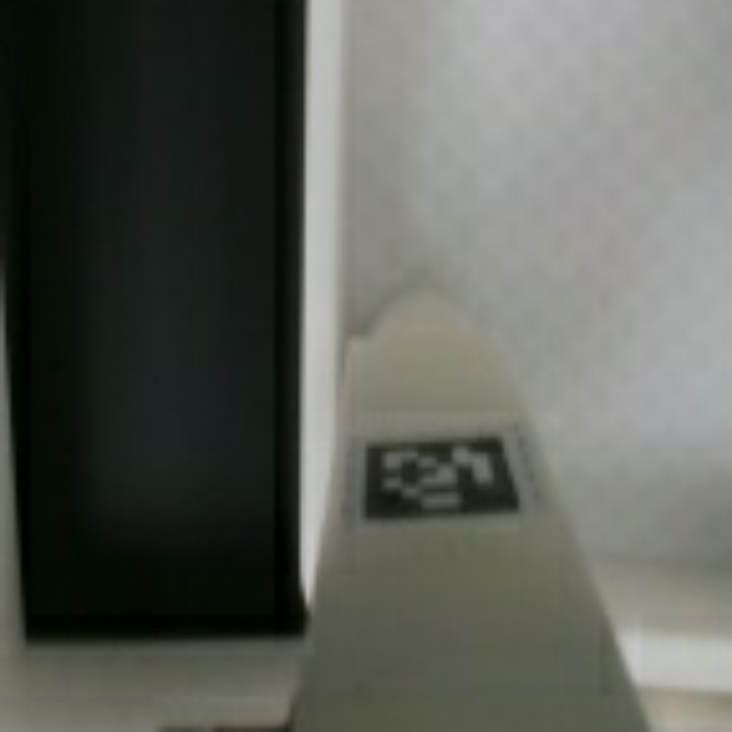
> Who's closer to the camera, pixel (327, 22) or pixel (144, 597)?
pixel (327, 22)
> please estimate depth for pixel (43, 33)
approx. 18.8 centimetres
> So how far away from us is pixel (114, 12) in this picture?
approx. 18.6 centimetres
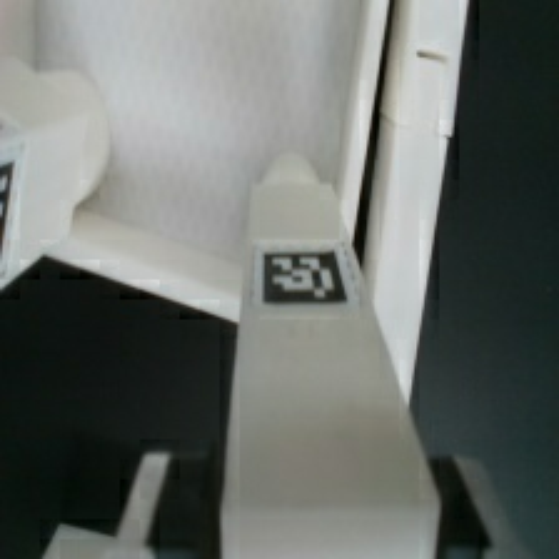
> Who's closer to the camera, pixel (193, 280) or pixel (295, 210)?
pixel (295, 210)
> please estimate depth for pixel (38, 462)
approx. 21.6 centimetres
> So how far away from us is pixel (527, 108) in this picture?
approx. 17.6 centimetres
